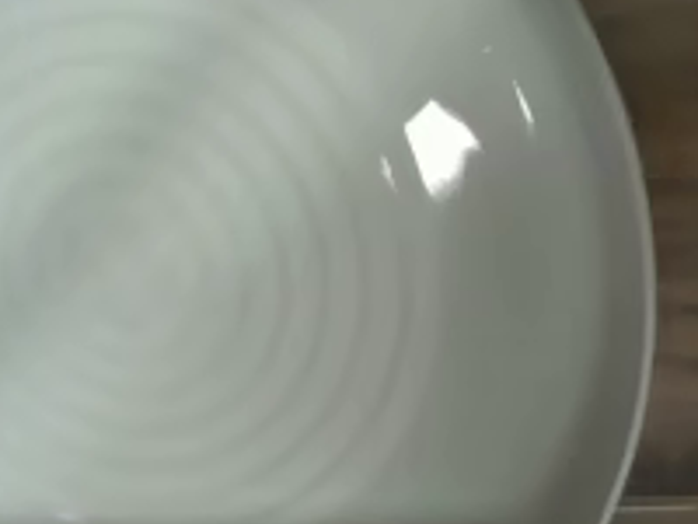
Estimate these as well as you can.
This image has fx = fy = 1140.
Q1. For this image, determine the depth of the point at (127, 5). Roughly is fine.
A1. 19 centimeters

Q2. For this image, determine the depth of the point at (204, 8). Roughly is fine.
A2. 19 centimeters

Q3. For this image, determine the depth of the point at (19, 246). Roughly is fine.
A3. 22 centimeters

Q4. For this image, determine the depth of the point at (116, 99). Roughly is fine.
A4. 20 centimeters

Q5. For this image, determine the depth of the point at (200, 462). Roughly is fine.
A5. 22 centimeters

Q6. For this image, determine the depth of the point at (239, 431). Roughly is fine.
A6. 21 centimeters

